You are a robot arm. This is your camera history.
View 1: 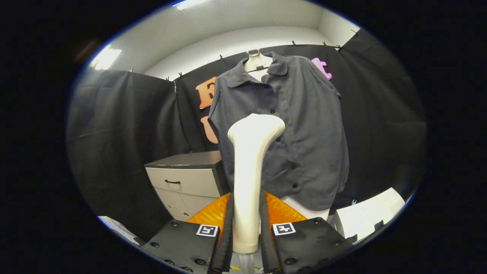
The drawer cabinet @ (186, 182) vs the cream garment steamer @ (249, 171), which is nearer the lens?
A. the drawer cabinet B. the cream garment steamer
B
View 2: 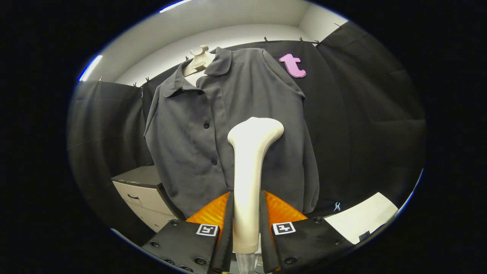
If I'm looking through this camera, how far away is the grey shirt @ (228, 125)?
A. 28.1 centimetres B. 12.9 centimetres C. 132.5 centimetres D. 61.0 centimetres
A
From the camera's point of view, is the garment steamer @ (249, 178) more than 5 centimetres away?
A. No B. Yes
B
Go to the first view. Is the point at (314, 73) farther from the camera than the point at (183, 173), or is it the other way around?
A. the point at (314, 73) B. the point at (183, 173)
B
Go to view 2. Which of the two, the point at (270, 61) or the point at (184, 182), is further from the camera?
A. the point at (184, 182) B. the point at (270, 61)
A
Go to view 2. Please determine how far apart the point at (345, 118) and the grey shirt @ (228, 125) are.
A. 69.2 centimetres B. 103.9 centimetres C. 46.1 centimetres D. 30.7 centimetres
B
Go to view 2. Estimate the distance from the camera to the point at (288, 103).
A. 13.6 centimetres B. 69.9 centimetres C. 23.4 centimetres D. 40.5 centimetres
C
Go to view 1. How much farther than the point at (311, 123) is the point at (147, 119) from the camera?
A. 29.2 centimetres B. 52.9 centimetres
B
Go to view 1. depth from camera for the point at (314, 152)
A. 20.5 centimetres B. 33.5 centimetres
B
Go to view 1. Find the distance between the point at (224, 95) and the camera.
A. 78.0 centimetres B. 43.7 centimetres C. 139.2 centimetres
B
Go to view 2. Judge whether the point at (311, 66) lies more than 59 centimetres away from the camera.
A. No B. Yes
B
